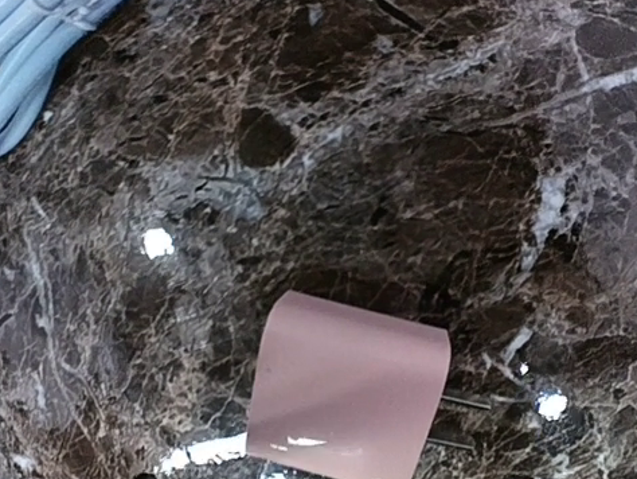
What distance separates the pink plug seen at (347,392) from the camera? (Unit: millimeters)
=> 97 millimeters
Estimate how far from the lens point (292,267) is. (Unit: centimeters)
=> 12.4 centimeters
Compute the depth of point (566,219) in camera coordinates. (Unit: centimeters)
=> 10.9 centimeters
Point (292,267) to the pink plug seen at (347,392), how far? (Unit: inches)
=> 1.6 inches
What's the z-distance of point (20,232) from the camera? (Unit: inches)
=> 5.6 inches
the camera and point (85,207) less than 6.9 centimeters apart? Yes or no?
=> no
